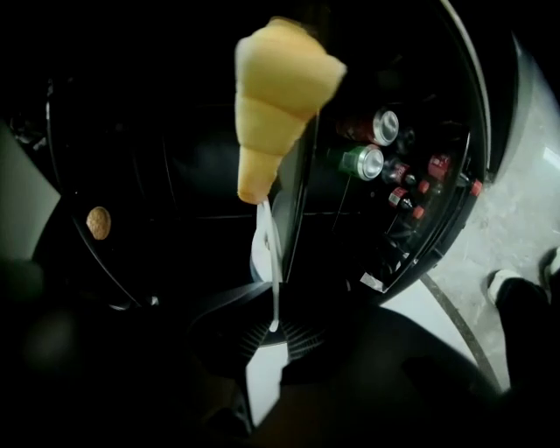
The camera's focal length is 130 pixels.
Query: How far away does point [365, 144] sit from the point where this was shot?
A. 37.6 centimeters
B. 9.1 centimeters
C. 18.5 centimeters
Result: C
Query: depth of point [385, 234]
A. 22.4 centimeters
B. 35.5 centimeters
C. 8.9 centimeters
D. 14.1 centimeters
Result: B
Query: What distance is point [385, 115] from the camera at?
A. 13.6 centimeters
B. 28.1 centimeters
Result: A
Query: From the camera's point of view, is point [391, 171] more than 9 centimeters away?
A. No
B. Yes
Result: B
